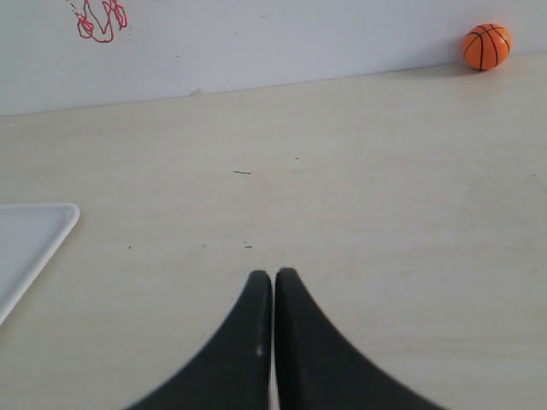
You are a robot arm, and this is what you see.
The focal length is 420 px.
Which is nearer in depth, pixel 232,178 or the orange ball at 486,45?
Pixel 232,178.
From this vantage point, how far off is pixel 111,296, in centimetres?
Approx. 34.8 cm.
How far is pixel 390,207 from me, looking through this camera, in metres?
Approx. 0.386 m.
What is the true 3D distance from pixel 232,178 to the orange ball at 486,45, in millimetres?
Approx. 397 mm.
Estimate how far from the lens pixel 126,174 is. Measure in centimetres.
Approx. 50.9 cm.
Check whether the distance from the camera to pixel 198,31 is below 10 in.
No.
